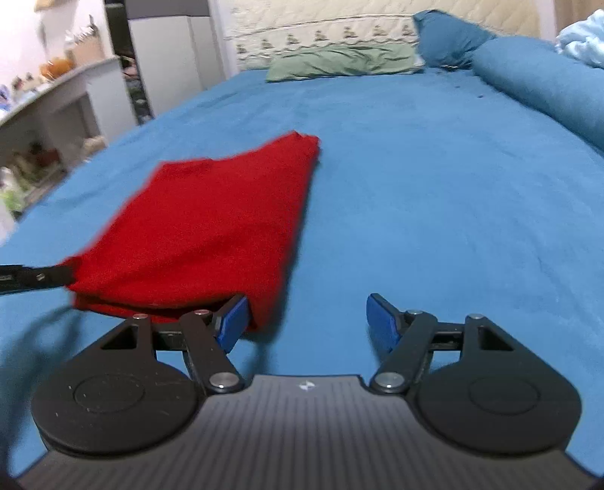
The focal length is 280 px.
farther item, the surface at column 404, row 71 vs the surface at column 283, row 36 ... surface at column 283, row 36
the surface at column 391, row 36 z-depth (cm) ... 110.9
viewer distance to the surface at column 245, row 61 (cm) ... 125.4
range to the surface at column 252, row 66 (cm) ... 126.8
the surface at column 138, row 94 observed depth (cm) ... 103.9
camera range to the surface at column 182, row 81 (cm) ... 140.2
